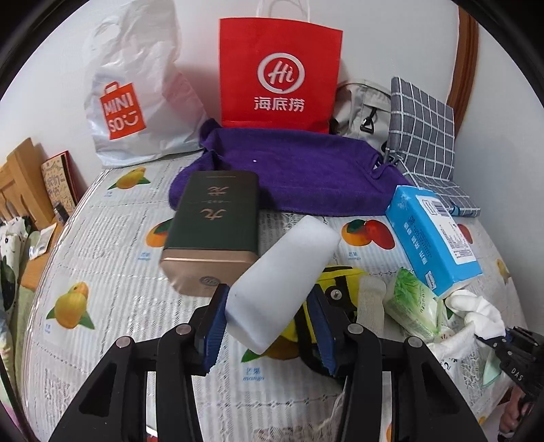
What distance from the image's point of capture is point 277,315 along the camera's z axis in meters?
0.097

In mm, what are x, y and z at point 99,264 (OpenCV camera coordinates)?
(-211, 34, 196)

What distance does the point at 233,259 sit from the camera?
148mm

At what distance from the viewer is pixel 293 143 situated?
15.33 inches

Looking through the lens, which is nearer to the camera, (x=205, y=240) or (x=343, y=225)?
(x=205, y=240)

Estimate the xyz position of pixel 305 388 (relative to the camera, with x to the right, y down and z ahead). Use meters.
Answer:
(0.031, 0.126, 0.137)

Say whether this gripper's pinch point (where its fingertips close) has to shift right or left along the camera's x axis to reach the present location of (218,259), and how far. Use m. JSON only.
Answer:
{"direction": "left", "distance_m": 0.036}

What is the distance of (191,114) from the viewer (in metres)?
0.317

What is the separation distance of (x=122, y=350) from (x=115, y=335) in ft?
0.457

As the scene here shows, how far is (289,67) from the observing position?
0.286m

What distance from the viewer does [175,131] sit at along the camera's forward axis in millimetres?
311

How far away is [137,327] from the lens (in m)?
0.157

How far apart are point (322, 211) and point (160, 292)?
215 millimetres

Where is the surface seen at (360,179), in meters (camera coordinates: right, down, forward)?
(0.166, -0.102, 0.340)

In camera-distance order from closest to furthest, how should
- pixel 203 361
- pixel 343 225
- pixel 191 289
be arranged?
1. pixel 203 361
2. pixel 191 289
3. pixel 343 225

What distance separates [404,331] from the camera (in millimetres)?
168

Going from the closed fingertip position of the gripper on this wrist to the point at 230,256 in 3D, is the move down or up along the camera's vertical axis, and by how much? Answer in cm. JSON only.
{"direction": "up", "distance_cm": 2.0}

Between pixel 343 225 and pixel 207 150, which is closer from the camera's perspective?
pixel 343 225

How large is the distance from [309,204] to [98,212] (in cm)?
32.3

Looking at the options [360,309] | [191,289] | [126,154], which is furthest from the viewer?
[126,154]

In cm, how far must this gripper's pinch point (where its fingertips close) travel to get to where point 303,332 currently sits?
5.1

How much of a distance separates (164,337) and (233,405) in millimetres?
112

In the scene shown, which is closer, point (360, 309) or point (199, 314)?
point (199, 314)

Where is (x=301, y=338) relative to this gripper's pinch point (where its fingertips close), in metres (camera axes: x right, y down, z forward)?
(0.026, 0.044, 0.015)

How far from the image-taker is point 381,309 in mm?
140

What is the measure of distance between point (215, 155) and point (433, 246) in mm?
318

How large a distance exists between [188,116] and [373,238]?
1.194 ft
